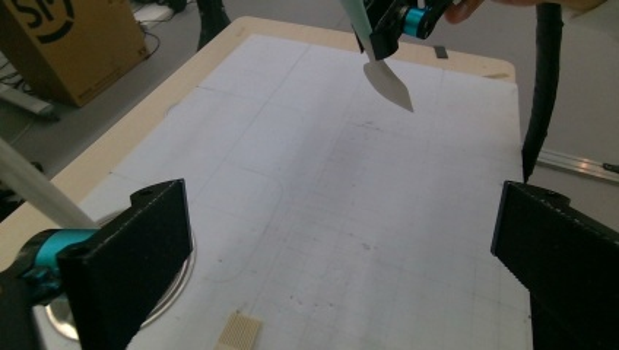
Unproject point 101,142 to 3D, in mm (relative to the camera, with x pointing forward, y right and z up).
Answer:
(475, -314, 49)

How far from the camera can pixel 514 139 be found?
444 mm

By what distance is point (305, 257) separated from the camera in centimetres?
33.6

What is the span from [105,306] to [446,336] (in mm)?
303

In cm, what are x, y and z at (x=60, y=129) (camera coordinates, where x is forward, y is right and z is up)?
(140.4, -111.3, 20.3)

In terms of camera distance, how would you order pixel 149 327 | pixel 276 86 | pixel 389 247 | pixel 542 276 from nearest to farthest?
1. pixel 542 276
2. pixel 149 327
3. pixel 389 247
4. pixel 276 86

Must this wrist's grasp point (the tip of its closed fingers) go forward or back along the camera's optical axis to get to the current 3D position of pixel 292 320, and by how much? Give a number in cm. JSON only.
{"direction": "forward", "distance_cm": 18.3}

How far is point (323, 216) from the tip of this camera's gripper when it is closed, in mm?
258

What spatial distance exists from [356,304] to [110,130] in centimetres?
44.9

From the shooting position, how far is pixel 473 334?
28.6cm

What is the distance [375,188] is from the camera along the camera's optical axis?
39.2 cm

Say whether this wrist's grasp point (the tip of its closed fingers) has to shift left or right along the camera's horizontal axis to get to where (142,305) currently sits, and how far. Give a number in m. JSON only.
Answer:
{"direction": "left", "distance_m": 0.048}

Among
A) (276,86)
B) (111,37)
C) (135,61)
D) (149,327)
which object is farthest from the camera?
(135,61)

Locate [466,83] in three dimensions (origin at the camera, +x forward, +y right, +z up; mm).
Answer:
(528, 262, 152)

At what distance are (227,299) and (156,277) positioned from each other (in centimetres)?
25.3

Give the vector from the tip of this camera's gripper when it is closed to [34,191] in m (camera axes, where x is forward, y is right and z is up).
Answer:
(0.108, -0.204, -0.005)

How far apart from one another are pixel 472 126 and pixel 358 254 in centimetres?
27.2

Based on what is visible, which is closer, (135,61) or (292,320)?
(292,320)

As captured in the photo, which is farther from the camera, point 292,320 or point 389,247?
point 389,247

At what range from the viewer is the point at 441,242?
0.345m

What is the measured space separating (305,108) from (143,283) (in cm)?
43.8

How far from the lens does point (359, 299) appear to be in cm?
30.8

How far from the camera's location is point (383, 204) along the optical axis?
37.7cm

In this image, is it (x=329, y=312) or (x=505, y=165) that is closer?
(x=329, y=312)

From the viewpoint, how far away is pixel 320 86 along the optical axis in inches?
20.74

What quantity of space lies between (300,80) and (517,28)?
73.31 inches

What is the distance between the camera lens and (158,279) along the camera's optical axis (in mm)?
79
